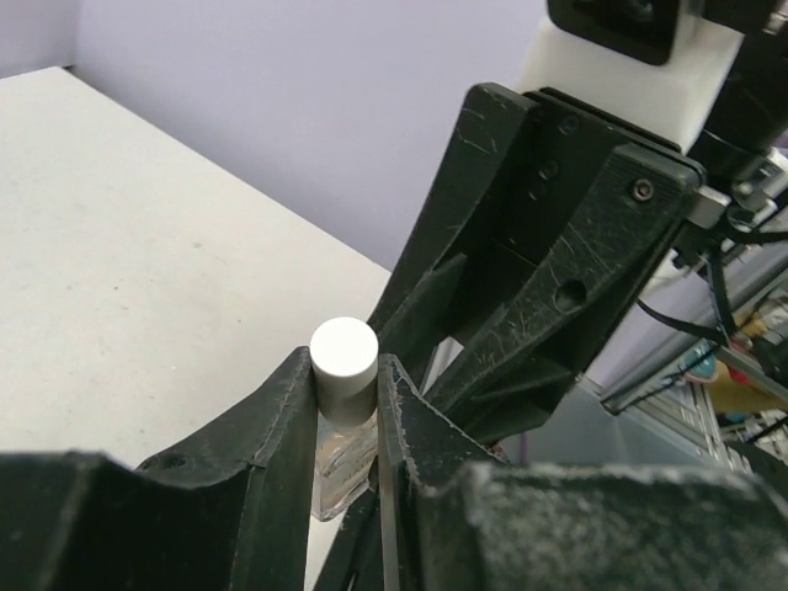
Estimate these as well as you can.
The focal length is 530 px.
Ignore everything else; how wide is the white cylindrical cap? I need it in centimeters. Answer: 1.4
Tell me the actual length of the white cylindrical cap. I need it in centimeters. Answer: 2.8
